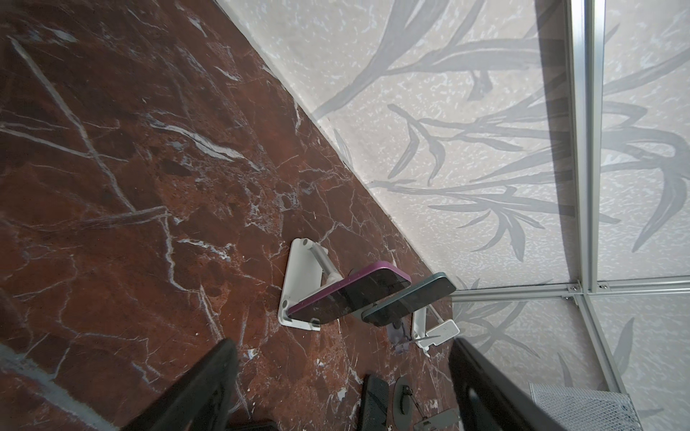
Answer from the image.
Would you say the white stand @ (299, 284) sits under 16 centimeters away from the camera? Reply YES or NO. NO
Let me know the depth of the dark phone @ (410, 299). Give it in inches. 14.7 inches
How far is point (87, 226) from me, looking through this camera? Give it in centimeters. 19.1 centimeters
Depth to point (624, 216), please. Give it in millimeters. 527 millimeters
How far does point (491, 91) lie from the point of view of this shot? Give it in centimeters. 39.7 centimeters
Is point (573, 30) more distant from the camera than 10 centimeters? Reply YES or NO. YES
